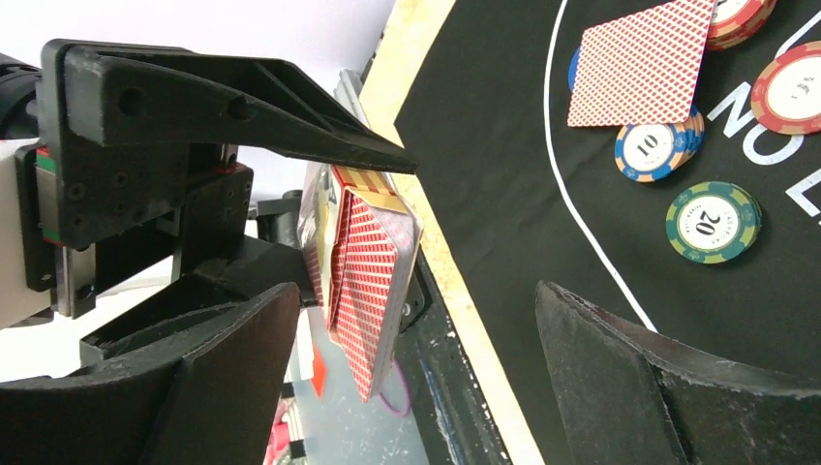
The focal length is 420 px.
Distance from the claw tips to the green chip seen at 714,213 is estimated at 162 mm.
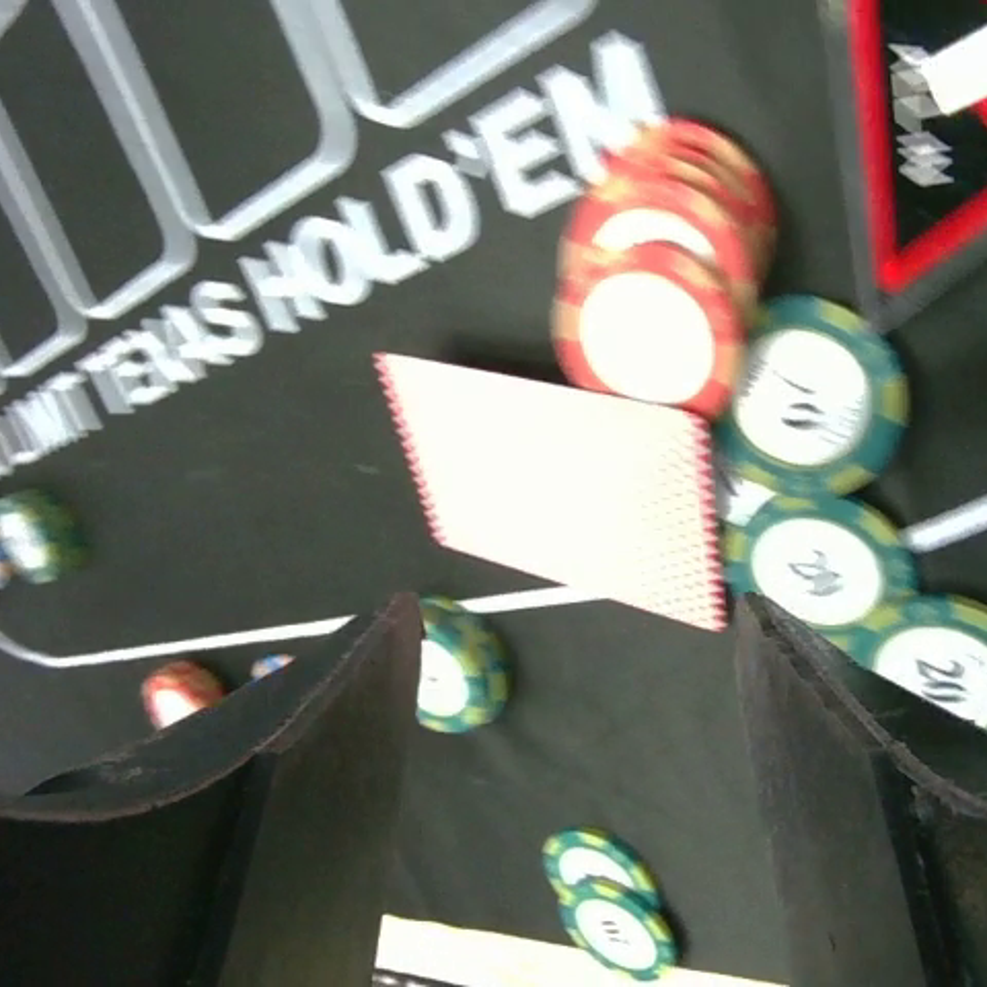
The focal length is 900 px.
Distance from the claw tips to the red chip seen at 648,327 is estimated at 68 mm.
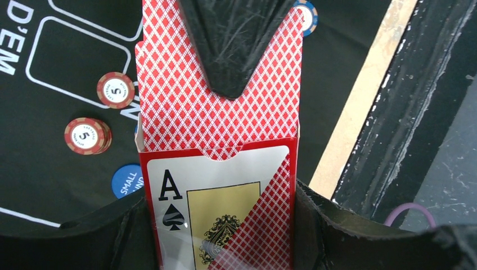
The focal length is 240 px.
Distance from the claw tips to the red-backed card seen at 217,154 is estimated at 55 mm.
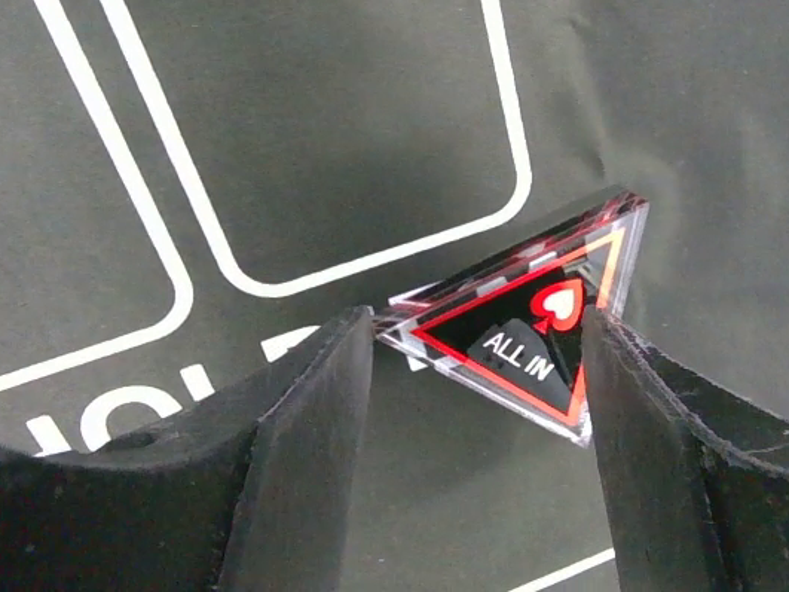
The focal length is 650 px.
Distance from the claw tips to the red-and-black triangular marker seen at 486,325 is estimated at 12 mm.
